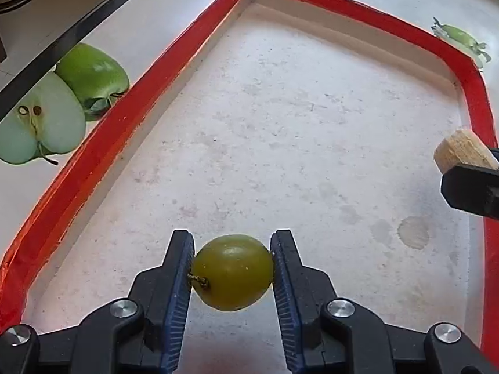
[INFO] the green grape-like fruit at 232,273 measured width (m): 0.027
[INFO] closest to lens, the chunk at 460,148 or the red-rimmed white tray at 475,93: chunk
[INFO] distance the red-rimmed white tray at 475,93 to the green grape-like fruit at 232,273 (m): 0.241
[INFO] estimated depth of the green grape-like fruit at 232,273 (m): 0.104
